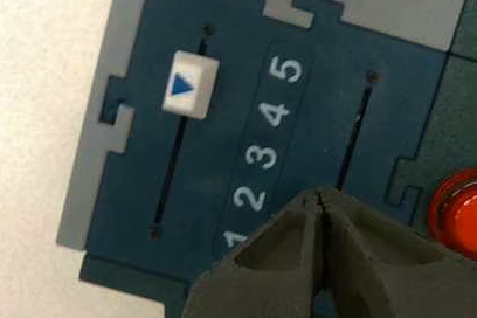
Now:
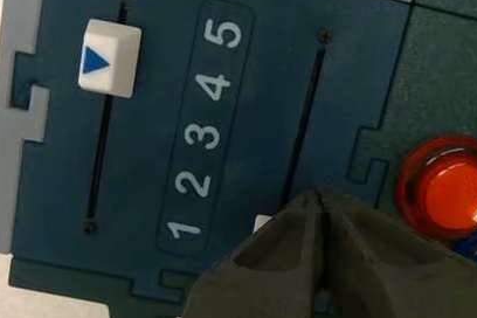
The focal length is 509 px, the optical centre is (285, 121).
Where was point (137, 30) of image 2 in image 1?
[216, 62]
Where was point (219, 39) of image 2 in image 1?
[282, 74]
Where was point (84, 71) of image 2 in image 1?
[171, 94]
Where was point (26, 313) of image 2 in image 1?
out of view
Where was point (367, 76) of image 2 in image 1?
[407, 113]
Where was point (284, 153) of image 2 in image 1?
[331, 176]
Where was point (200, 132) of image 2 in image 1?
[259, 153]
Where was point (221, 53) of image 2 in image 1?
[283, 86]
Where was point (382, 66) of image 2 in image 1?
[420, 104]
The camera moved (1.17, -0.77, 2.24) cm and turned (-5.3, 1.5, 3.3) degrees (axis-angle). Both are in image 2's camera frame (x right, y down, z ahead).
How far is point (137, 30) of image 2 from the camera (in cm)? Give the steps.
Same point in image 1: (216, 62)
Lens distortion: small
Without the rotation = (216, 62) rotated by (5.3, -1.5, -3.3) degrees = (197, 18)
Shift in x = 197 - 137 = 60 px
Pixels from centre = 197 - 285 = -88 px
Depth = (focal length * move right - pixels from centre * move ahead) / shift = (509 * 1.17 - (-88) * 2.24) / 60 = (595.53 - (-197.12)) / 60 = 792.65 / 60 = 13.2 cm
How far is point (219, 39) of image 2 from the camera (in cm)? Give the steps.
Same point in image 1: (282, 74)
Lens distortion: small
Without the rotation = (282, 74) rotated by (5.3, -1.5, -3.3) degrees = (264, 27)
Shift in x = 264 - 219 = 45 px
Pixels from centre = 264 - 285 = -21 px
Depth = (focal length * move right - pixels from centre * move ahead) / shift = (509 * 1.17 - (-21) * 2.24) / 45 = (595.53 - (-47.04)) / 45 = 642.57 / 45 = 14.3 cm
